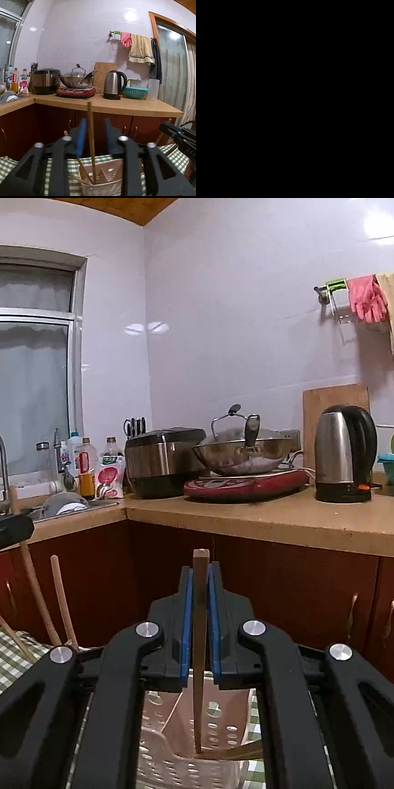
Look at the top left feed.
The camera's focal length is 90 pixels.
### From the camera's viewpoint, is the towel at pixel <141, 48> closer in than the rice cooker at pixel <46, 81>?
No

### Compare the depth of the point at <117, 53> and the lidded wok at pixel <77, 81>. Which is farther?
The point at <117, 53> is the farther one.

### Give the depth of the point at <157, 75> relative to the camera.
About 87.6cm from the camera.

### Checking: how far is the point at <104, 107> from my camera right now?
Close to 53.4cm.

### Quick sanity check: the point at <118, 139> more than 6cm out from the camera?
Yes

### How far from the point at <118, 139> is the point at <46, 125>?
Just about 72.0cm.

